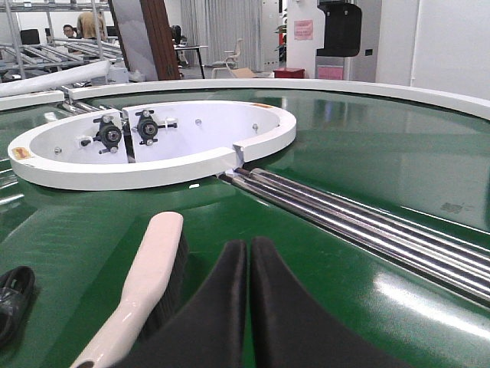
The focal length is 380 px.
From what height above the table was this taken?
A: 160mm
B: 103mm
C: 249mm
C: 249mm
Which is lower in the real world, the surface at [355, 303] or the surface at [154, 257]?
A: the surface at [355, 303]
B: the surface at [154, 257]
A: the surface at [355, 303]
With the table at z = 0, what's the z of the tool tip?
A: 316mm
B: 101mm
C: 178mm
C: 178mm
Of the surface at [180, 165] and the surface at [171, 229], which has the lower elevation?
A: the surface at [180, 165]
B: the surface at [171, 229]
A: the surface at [180, 165]
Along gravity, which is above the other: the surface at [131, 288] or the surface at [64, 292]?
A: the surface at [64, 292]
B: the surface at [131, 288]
B: the surface at [131, 288]
